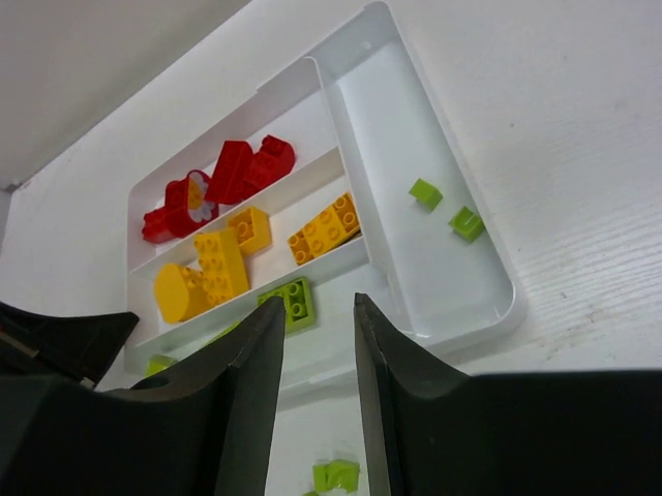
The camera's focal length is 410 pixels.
Question: If the green brick at (468, 224) is struck on the side facing toward the yellow brick at (249, 222), which way does it get knocked from the camera's view, right or left?
Answer: right

Question: If the arm was aimed at the green brick at (468, 224) but stopped at the yellow brick at (249, 222), on which side of its target did it miss, right or left?
Answer: left

